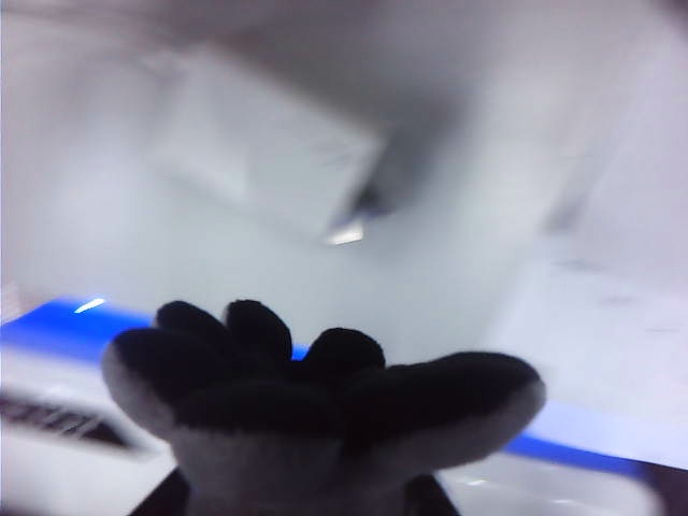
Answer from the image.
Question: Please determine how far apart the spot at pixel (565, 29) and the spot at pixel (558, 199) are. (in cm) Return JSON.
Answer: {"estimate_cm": 5.8}

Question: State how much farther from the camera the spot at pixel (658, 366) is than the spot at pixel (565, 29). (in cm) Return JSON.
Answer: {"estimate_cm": 4.9}

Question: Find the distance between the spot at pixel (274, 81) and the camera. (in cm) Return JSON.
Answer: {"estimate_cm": 15.5}

